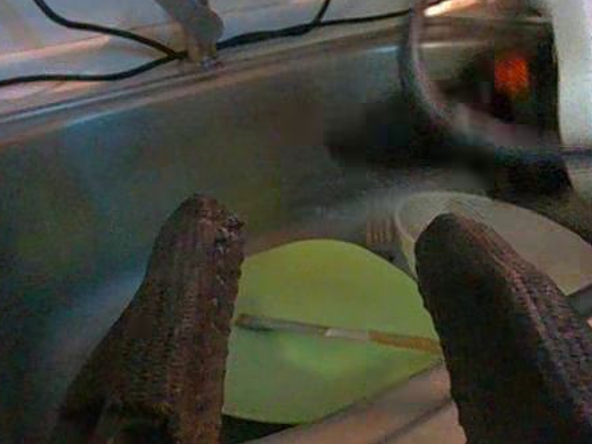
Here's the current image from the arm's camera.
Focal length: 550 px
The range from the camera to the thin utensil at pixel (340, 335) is 39.7cm.
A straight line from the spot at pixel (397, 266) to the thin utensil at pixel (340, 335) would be 9.1cm long.
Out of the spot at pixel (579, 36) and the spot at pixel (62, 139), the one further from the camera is the spot at pixel (62, 139).
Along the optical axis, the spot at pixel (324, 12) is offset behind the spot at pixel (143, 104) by 14.8cm.
